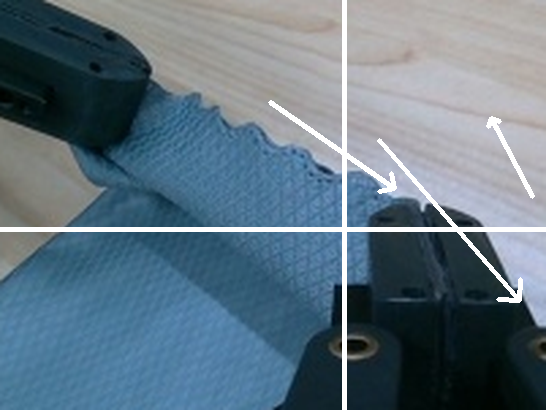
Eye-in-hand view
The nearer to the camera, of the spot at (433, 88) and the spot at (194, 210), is the spot at (194, 210).
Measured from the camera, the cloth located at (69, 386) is 14.3 cm away.
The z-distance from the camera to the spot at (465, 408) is 7.4 cm.
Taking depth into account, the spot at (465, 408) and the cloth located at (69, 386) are 10.0 cm apart.
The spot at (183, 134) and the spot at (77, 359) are 5.9 cm apart.
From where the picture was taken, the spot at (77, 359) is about 14.8 cm away.
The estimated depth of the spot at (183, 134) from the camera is 14.9 cm.
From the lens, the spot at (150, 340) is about 14.6 cm away.
